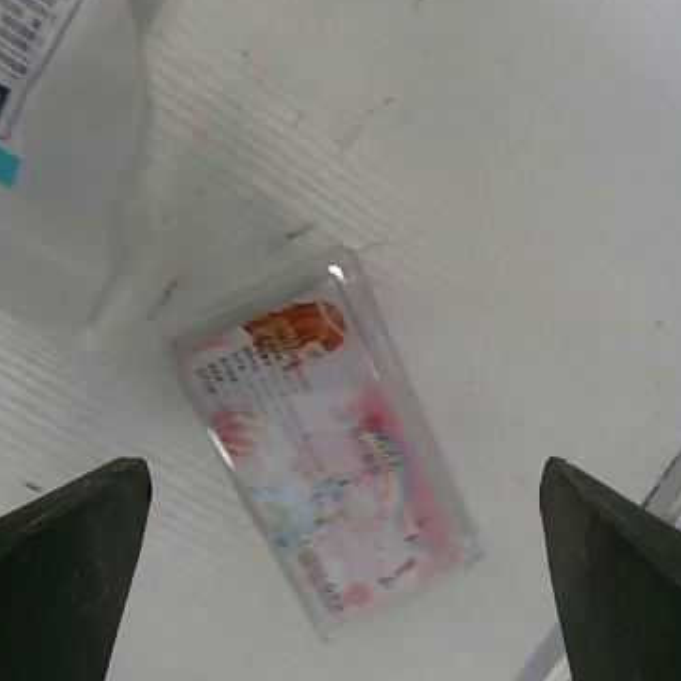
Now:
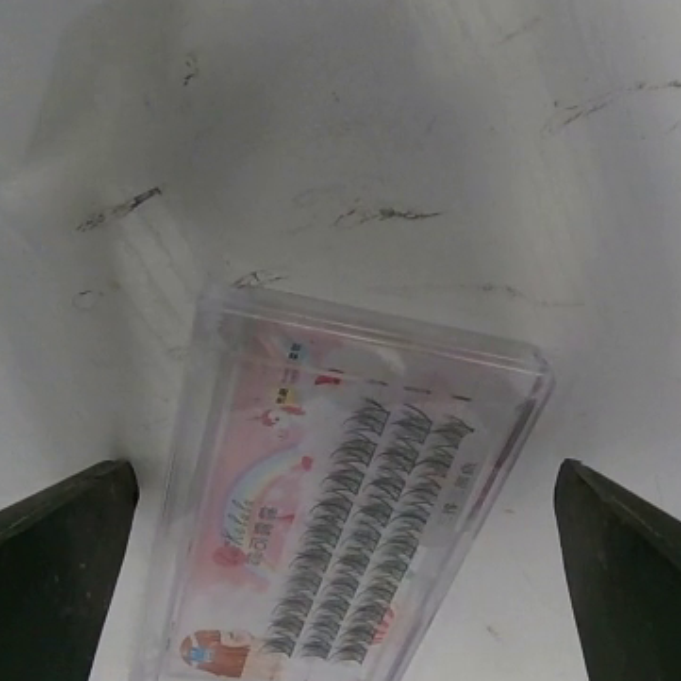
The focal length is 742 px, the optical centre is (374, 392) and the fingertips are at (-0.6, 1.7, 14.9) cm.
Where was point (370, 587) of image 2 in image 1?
[399, 487]
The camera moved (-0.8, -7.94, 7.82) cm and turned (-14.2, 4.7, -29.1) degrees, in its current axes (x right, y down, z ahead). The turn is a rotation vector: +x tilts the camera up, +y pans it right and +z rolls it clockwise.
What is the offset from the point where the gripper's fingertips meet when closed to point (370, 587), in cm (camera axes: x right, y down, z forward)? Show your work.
In image 1: (399, 487)
Lens distortion: small
Without the rotation = (399, 487) rotated by (14.2, -4.7, 29.1) degrees = (337, 295)
Parallax in y = 295 - 587 = -292 px
Pixels from centre = 295 - 392 = -97 px
Depth = (focal length × move down - pixels from centre × move ahead) / parallax = (742 × (-7.94) - (-97) × 7.82) / (-292) = (-5891.48 - (-758.54)) / (-292) = -5132.94 / (-292) = 17.6 cm
Right of the camera = (x - centre x) × depth / focal length = (370 - 374) × 17.6 / 742 = -0.1 cm
Down from the camera = (y - centre y) × depth / focal length = (587 - 392) × 17.6 / 742 = 4.6 cm
Offset = (right, down, depth) - fingertips = (-0.1, 4.6, 17.6) - (-0.6, 1.7, 14.9) = (0.5, 2.9, 2.7) cm
Between the fingers? no
